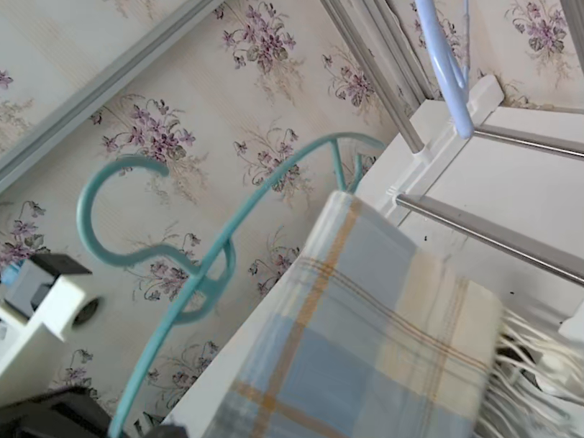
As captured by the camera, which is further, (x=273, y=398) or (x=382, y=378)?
(x=382, y=378)

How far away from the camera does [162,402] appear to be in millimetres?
883

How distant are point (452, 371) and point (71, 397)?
293 millimetres

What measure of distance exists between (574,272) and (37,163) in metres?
0.69

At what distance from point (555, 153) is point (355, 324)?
41.7 cm

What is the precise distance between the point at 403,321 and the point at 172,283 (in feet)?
1.65

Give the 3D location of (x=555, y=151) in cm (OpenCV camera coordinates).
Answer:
(37.7, -8.9, 62.2)

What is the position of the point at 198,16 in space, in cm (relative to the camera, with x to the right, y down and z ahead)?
(-12.7, -27.8, 73.5)

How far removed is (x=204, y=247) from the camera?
859 millimetres

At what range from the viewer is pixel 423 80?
948 millimetres

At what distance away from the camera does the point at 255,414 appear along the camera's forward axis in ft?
1.25

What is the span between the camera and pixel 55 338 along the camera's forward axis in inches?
13.18

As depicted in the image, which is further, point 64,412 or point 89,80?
point 89,80

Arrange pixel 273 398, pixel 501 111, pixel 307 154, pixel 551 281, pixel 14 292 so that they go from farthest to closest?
pixel 307 154, pixel 501 111, pixel 551 281, pixel 273 398, pixel 14 292

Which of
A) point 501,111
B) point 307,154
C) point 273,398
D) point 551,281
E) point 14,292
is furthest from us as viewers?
point 307,154

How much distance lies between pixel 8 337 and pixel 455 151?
25.01 inches

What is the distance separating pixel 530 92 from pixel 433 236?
30.1 cm

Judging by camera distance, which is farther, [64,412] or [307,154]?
[307,154]

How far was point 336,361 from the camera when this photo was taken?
0.40 metres

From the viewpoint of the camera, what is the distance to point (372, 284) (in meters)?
0.42

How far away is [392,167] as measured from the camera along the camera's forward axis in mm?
861

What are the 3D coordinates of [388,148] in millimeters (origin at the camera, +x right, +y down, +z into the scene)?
(193, -128, 913)

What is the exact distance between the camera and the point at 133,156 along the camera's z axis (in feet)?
2.55
